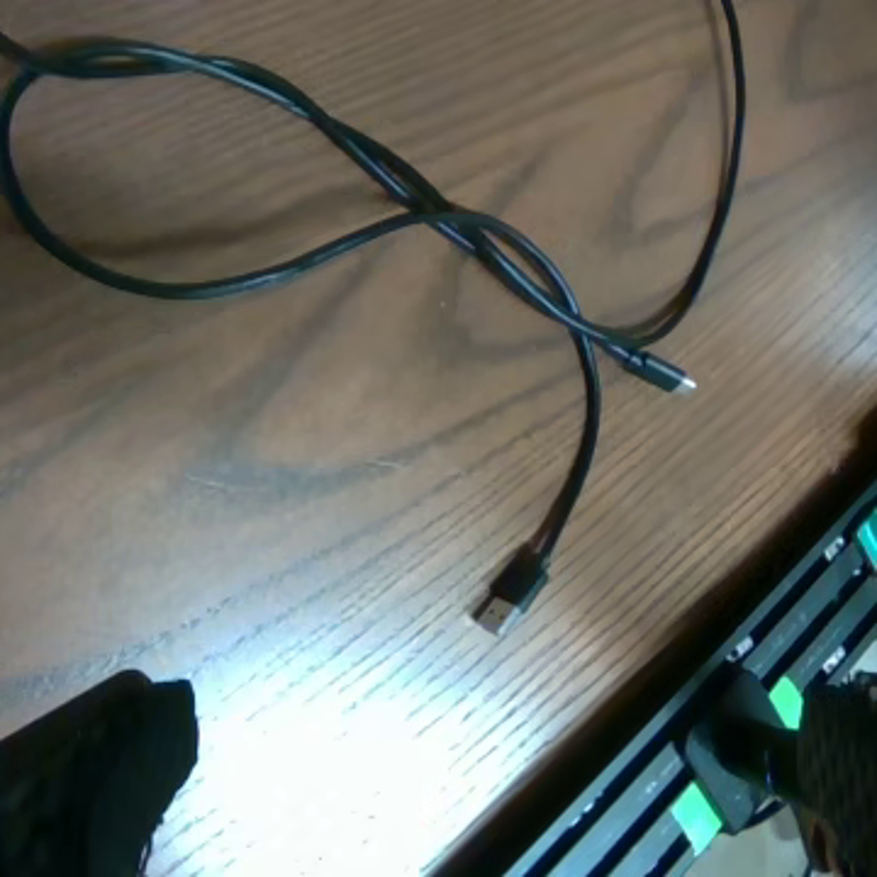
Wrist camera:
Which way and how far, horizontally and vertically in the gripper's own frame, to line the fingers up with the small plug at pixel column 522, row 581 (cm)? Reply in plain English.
You'd move 0.8 centimeters right and 11.1 centimeters down.

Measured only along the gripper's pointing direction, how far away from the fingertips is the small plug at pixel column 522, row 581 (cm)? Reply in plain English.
Roughly 17.9 centimeters ahead of the tips.

